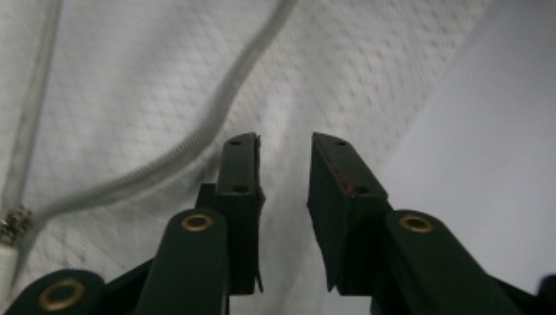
Pixel [136, 250] sits 108 mm from the camera.
The estimated depth of pixel [474, 88] from the camera is 162 mm.
In this image, the depth of pixel [7, 98] is roughly 130 mm.
The camera sees pixel [349, 23] at a depth of 159 mm.
The vector from pixel [136, 250] to pixel [7, 98] has a length of 80 mm.
Measured from the camera, the closer of pixel [238, 261] and pixel [115, 137] is pixel [238, 261].
